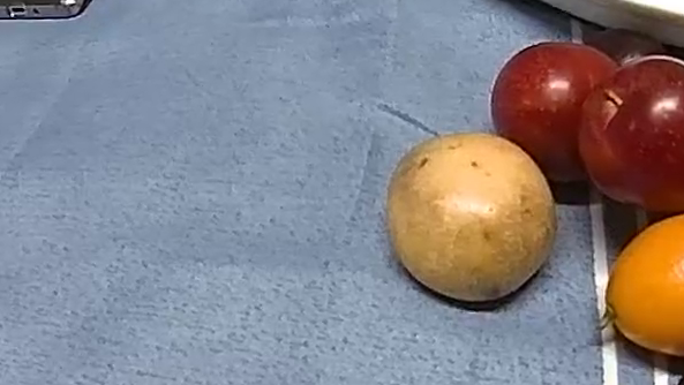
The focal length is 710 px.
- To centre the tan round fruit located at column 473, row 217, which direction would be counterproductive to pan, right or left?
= left
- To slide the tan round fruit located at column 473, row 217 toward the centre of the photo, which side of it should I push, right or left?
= right
